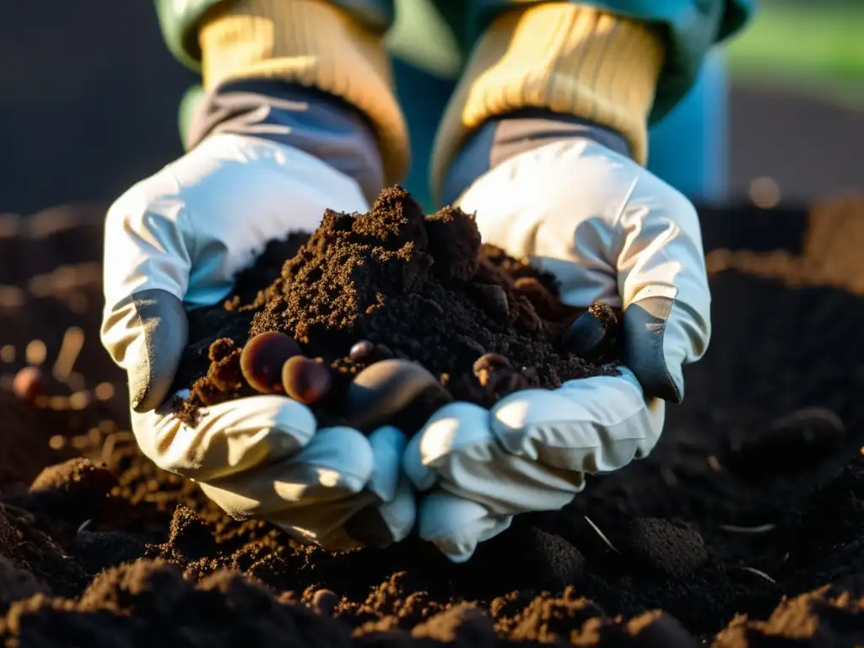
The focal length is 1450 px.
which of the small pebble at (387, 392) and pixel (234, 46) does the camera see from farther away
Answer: pixel (234, 46)
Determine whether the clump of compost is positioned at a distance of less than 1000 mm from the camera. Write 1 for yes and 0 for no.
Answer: 1
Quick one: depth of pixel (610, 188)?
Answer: Somewhere near 620 mm.
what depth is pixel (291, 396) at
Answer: It's 512 mm away.
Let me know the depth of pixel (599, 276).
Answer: Maybe 619 mm.
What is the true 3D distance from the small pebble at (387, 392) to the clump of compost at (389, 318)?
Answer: Around 39 mm.
